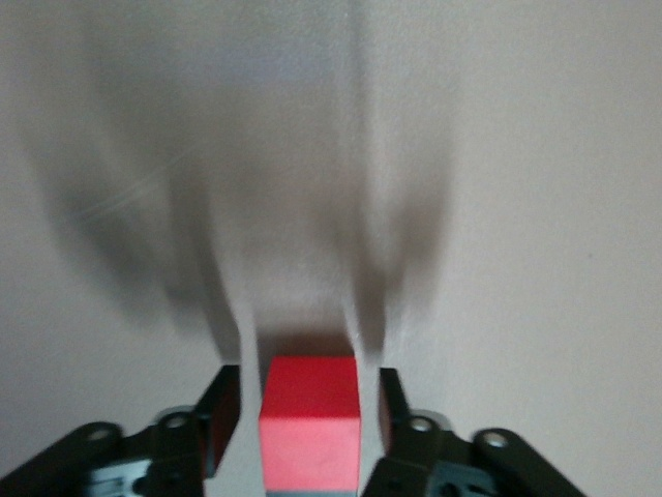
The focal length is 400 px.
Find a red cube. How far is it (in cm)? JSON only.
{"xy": [311, 430], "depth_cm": 12.8}
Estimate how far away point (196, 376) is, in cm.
17.1
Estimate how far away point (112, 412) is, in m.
0.177
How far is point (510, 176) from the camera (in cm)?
14.4
